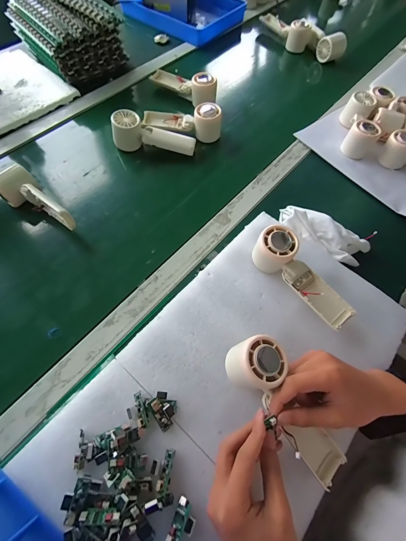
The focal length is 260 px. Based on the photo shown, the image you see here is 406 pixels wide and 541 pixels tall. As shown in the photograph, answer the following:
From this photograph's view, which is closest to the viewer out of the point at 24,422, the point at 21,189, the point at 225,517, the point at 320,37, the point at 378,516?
the point at 225,517

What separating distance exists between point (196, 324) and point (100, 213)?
0.894ft

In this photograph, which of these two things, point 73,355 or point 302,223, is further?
point 302,223

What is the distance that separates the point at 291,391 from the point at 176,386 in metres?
0.133

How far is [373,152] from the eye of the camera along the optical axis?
1.807 ft

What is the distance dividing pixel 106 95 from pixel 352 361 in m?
0.747

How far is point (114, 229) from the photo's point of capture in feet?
1.468

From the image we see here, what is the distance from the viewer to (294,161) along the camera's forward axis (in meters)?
0.544

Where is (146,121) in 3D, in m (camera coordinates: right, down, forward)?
(-0.121, -0.321, 0.556)

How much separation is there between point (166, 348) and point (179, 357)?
0.063 feet

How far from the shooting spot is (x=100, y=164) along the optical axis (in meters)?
0.512

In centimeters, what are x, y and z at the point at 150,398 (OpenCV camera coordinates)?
(-6.2, 15.2, 30.7)

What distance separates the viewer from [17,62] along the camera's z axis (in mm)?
627

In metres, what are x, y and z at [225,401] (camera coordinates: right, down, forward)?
(0.028, 0.159, 0.313)

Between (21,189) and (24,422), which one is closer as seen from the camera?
(24,422)

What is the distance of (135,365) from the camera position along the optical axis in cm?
32.3

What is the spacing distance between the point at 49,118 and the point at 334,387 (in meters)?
0.713

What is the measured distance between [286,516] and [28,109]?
0.792 m

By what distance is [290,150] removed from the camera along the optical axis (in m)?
0.551

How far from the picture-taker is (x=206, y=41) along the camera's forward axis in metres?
0.712

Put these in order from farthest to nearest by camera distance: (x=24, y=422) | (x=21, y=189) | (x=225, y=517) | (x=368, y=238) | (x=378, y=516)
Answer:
(x=368, y=238) > (x=21, y=189) > (x=24, y=422) > (x=378, y=516) > (x=225, y=517)

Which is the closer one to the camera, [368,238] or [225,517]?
[225,517]

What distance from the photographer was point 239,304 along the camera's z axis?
36.7cm
